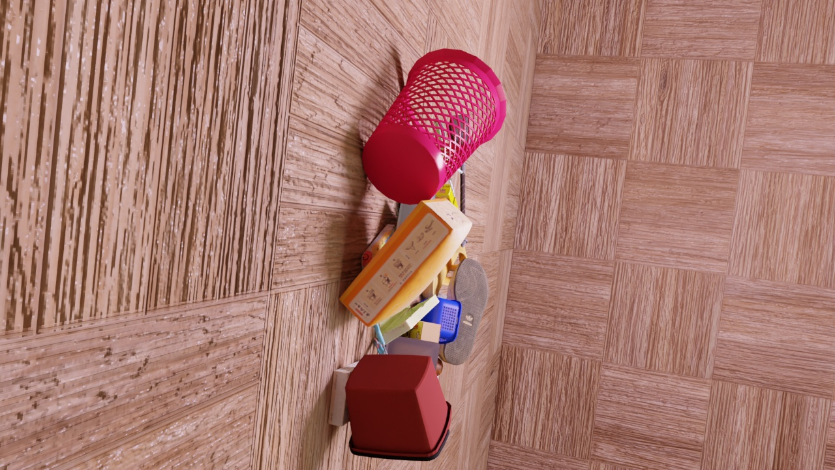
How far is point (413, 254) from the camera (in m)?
0.868
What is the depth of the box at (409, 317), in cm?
113.2
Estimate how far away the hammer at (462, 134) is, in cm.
138.0
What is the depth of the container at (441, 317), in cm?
128.3
